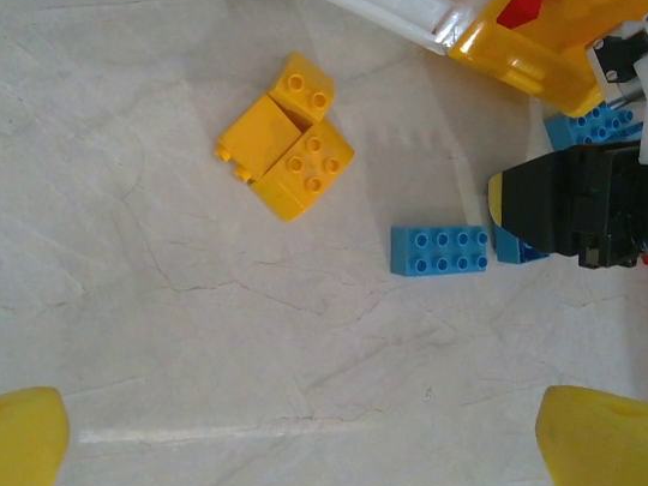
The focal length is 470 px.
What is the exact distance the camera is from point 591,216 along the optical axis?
249mm

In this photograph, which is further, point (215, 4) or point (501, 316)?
point (501, 316)

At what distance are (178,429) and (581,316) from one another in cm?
32.2

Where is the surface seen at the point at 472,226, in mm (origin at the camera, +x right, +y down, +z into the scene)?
(98, -11, 319)

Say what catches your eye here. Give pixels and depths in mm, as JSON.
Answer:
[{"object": "flat blue lego", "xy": [439, 249], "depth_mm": 309}]

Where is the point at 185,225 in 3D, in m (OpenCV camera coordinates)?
(-0.079, -0.010, 0.263)

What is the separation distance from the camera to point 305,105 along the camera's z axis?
0.841 ft

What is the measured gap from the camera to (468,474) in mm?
359

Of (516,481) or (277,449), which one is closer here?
(277,449)

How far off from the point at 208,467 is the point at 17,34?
25.8 cm

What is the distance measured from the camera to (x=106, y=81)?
24.1 cm

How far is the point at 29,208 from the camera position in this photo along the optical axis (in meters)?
0.231

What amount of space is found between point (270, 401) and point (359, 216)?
129mm

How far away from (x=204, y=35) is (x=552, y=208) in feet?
0.719

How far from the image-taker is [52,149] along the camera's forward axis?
0.233 meters

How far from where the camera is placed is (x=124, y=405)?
0.257 m

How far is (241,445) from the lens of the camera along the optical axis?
0.286 m

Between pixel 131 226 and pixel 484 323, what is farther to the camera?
pixel 484 323
